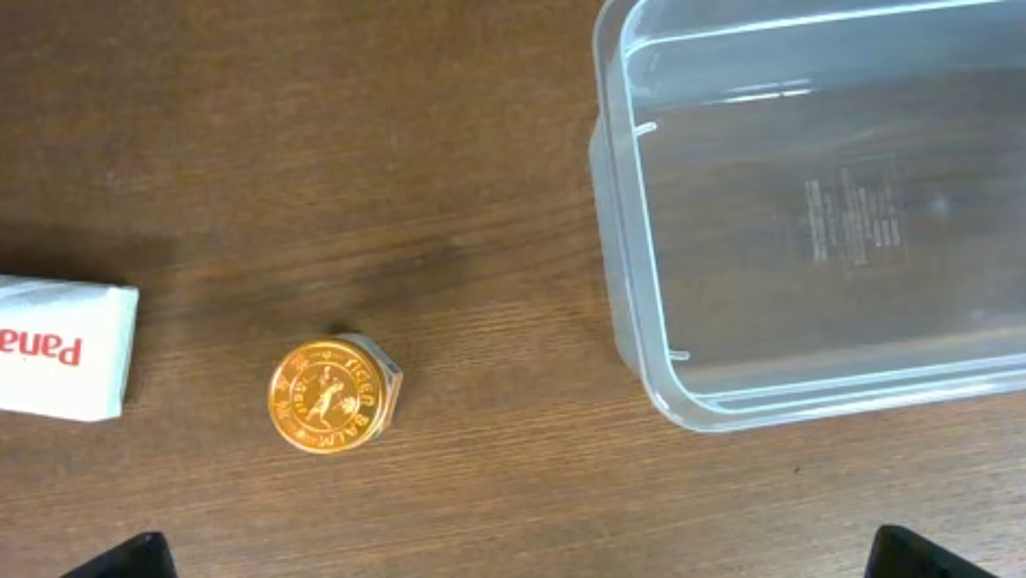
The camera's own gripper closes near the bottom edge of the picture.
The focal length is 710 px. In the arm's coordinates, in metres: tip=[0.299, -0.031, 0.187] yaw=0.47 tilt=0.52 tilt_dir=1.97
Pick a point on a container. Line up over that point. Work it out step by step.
Container: at (909, 131)
Spot straight below the gripper: (505, 431)
Offset right in the image ≈ 0.175 m
Offset up in the image ≈ 0.131 m
Image right, in the arm's axes = (cos(yaw), sin(yaw)) = (cos(0.47), sin(0.47)) = (0.892, 0.453)
Image up, in the arm's axes = (-sin(yaw), cos(yaw)) = (-0.453, 0.892)
Move = offset right × image right + offset up × image up = 0.175 × (0.892, 0.453) + 0.131 × (-0.453, 0.892) = (0.097, 0.196) m
Target = tip + move = (0.299, -0.031) + (0.097, 0.196) = (0.396, 0.165) m
Length of the move = √(0.097² + 0.196²) = 0.219 m
Lined up already (within 0.02 m)? 0.219 ≥ 0.02, so no
